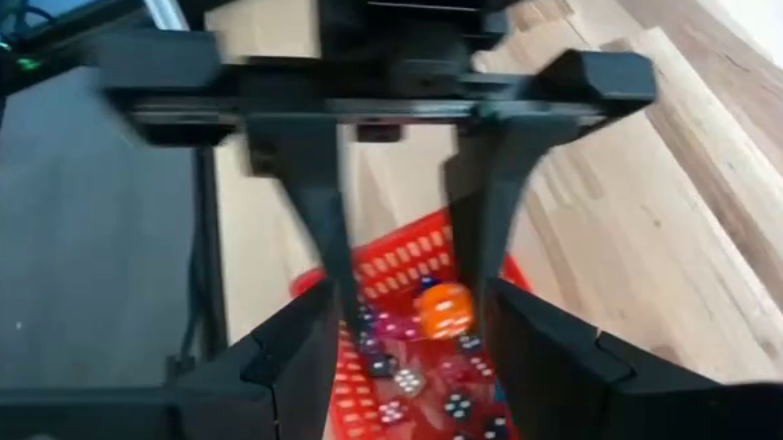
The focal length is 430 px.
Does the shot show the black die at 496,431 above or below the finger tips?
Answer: In the shot, the black die at 496,431 is below the finger tips.
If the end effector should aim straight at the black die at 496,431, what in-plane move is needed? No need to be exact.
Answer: Right 5 centimetres, then down 13 centimetres.
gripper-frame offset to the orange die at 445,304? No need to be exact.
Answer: Right 1 centimetre, then down 3 centimetres, then forward 4 centimetres.
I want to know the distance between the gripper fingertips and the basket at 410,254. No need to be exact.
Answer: ~14 centimetres.
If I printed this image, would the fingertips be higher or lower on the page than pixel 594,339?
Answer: The fingertips are higher in the image.
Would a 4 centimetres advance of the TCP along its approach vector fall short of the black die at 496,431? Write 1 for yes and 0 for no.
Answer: 1
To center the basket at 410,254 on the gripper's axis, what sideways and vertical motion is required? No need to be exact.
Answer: The in-plane displacement from the gripper axis to the basket at 410,254 amounts to 1 centimetre to the right and 5 centimetres down.
